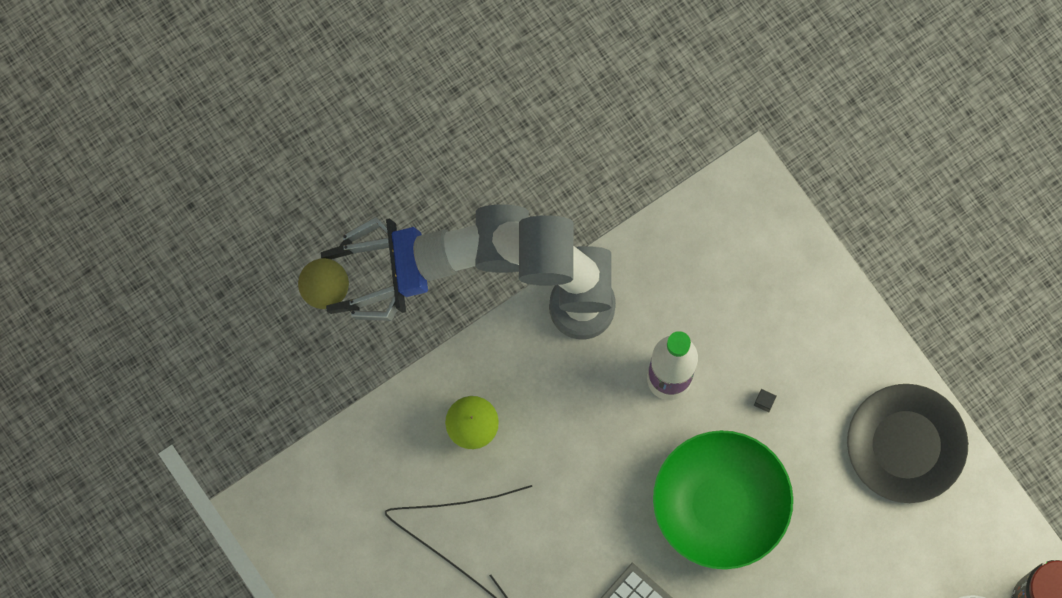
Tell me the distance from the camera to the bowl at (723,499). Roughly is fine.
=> 3.9 metres
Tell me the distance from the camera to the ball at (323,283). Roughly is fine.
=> 3.8 metres
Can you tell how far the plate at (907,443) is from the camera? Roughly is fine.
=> 4.0 metres
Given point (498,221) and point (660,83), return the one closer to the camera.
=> Point (498,221)
